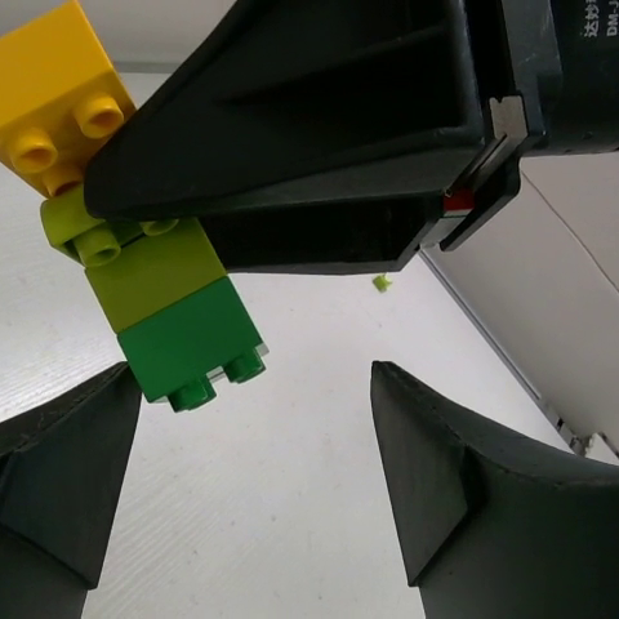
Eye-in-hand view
1. If this photo were printed on clear film and viewed from the front, would the small green plastic brick at x=204, y=334 be on the right or left of the yellow brick at x=40, y=96?
right
2. If the small green plastic brick at x=204, y=334 and the yellow brick at x=40, y=96 swapped places, on which side of the yellow brick at x=40, y=96 would the small green plastic brick at x=204, y=334 then be in the image, left or right?
left
